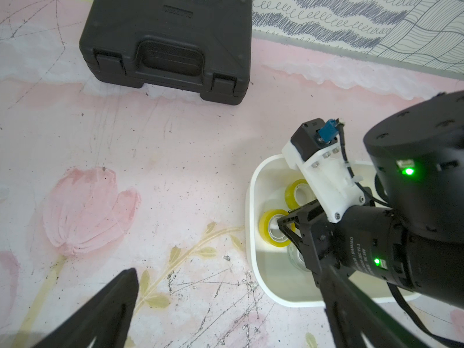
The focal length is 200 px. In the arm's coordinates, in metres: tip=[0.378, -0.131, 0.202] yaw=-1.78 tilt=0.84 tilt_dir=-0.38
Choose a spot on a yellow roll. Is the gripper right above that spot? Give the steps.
Yellow roll: pixel (276, 238)
Where the gripper would land: (204, 258)
Offset right in the picture ≈ 0.099 m
Offset up in the picture ≈ 0.024 m
Picture right, in the arm's axes = (cos(yaw), sin(yaw)) = (cos(-1.78), sin(-1.78)) = (-0.208, -0.978)
Picture up, in the arm's axes = (-sin(yaw), cos(yaw)) = (0.978, -0.208)
Move = offset right × picture right + offset up × picture up = 0.099 × (-0.208, -0.978) + 0.024 × (0.978, -0.208) = (0.003, -0.102) m
Goal = tip + move = (0.378, -0.131) + (0.003, -0.102) = (0.381, -0.233) m
Length of the move = √(0.003² + (-0.102)²) = 0.102 m
Lined up (within 0.02 m)? 0.102 ≥ 0.02, so no
